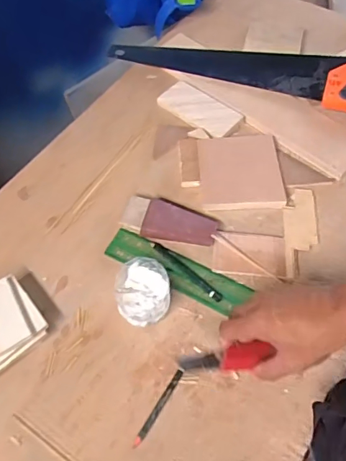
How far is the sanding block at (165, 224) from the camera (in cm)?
64.6
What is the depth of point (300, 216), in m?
0.643
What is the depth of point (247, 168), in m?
0.685
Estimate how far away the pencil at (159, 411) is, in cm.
52.1
